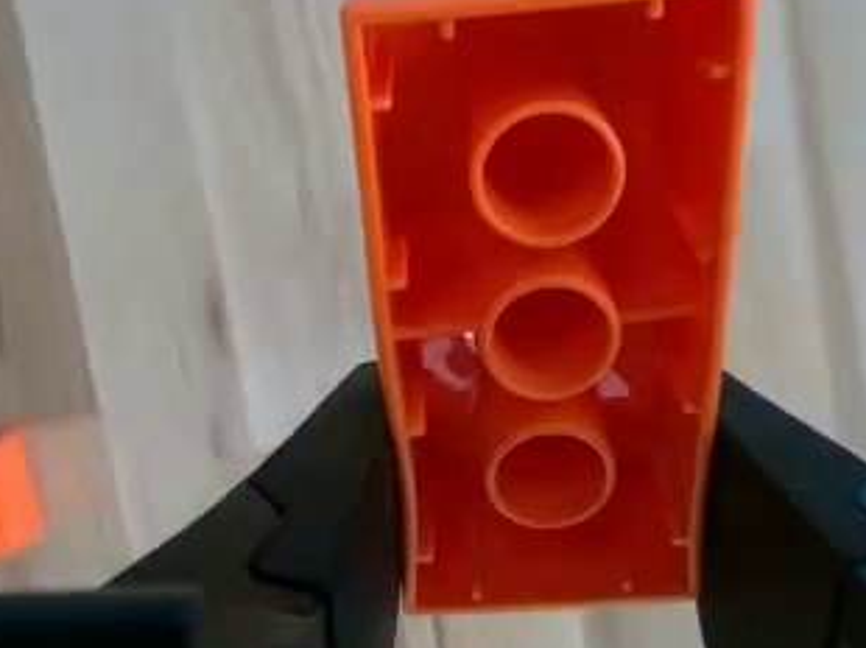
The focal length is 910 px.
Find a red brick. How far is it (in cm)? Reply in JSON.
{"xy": [554, 275], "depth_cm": 8.1}
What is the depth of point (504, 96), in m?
0.080
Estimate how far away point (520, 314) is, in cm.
8.9
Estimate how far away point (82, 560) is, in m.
0.281
